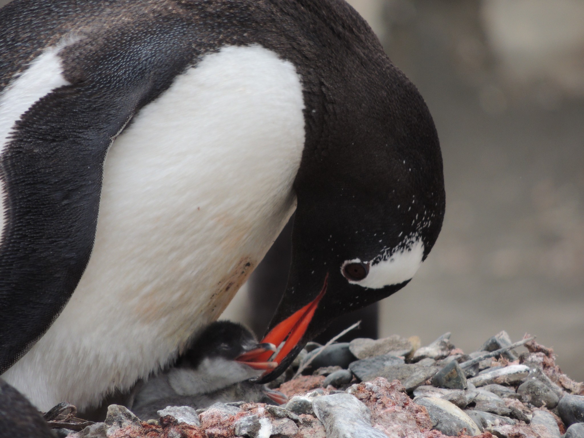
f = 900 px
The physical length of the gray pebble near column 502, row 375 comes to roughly 4.3 cm.
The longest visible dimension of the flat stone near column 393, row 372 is 6.0 cm.
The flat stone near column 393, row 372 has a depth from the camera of 61.6 cm.
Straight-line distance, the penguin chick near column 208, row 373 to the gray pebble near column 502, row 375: 20.5 cm.
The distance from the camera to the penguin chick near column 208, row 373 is 61.6 cm.
